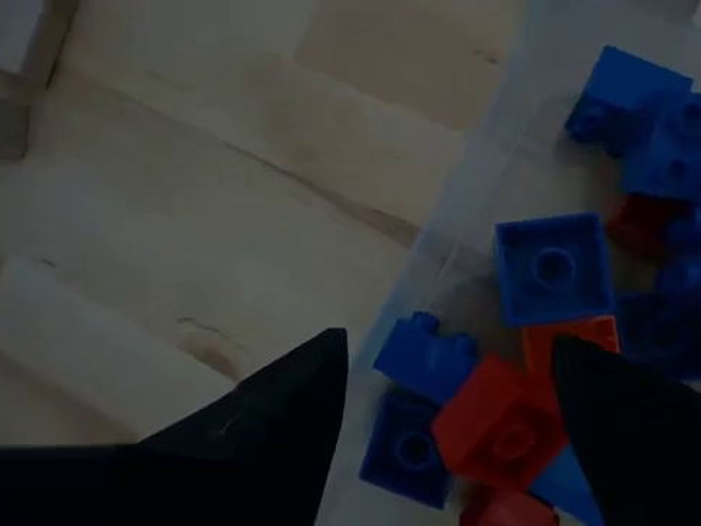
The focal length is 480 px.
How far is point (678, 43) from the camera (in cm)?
19.5
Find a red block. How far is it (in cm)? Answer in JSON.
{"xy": [498, 428], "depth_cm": 13.8}
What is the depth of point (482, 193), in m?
0.200
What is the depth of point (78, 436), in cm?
21.3
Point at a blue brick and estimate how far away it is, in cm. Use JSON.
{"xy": [625, 81], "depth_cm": 16.3}
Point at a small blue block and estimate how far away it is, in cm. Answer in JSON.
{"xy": [560, 487], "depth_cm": 15.0}
